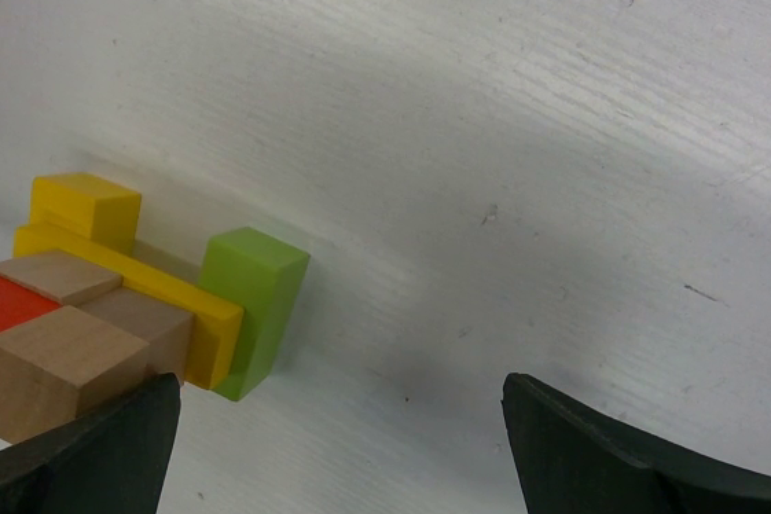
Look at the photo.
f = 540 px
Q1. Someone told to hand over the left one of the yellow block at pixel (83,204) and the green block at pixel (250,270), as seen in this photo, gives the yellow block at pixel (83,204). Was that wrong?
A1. no

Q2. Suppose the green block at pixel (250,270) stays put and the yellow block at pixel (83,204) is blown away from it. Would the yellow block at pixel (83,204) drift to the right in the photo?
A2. no

